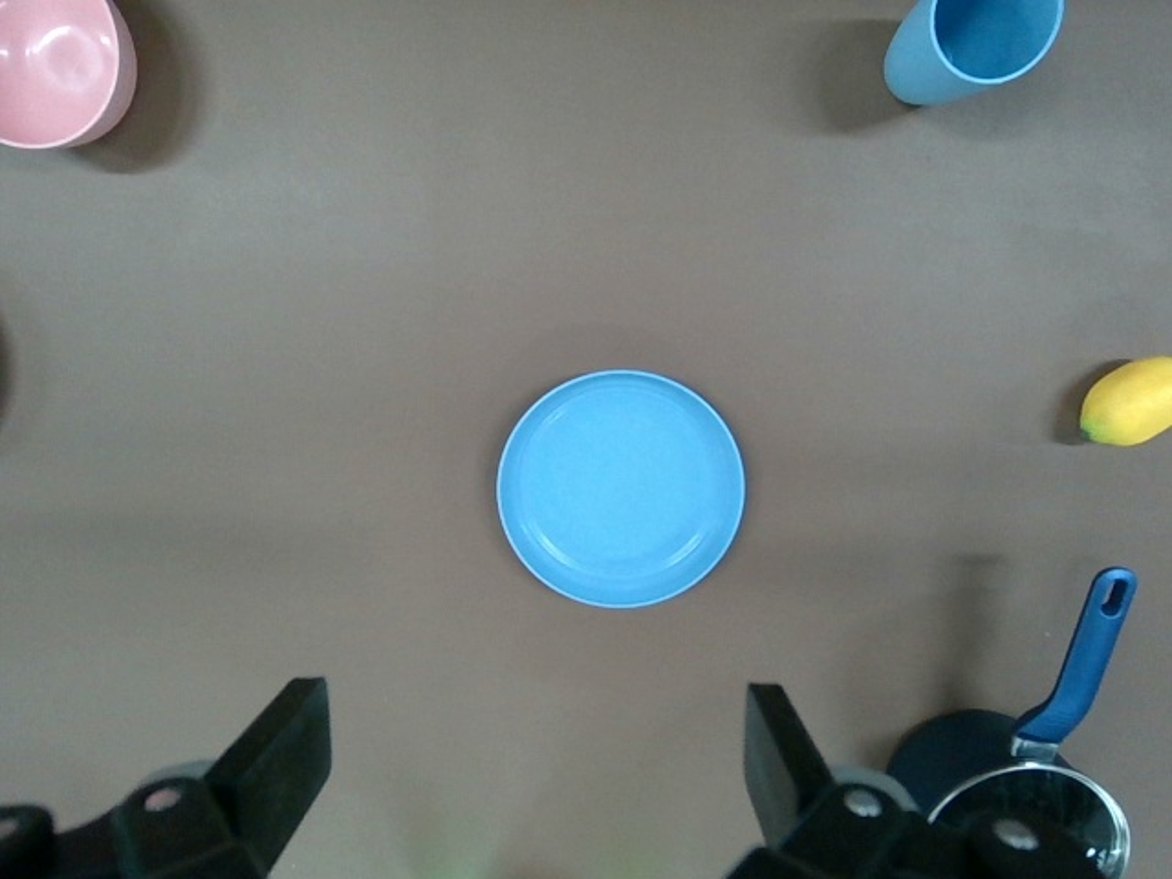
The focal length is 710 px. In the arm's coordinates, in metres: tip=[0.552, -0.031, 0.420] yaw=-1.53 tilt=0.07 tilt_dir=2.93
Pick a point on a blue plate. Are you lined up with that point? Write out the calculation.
Blue plate: pixel (621, 488)
Going straight down, the gripper lands at: (581, 419)
Offset right in the image ≈ 0.033 m
Offset up in the image ≈ -0.057 m
Image right, in the arm's axes = (cos(yaw), sin(yaw)) = (cos(-1.53), sin(-1.53)) = (0.041, -0.999)
Image up, in the arm's axes = (-sin(yaw), cos(yaw)) = (0.999, 0.041)
Move = offset right * image right + offset up * image up = 0.033 * (0.041, -0.999) + (-0.057) * (0.999, 0.041) = (-0.056, -0.035) m
Goal = tip + move = (0.552, -0.031) + (-0.056, -0.035) = (0.496, -0.066) m
Distance to move = sqrt((-0.056)^2 + (-0.035)^2) = 0.066 m
Lined up (within 0.02 m)? 0.066 >= 0.02, so no
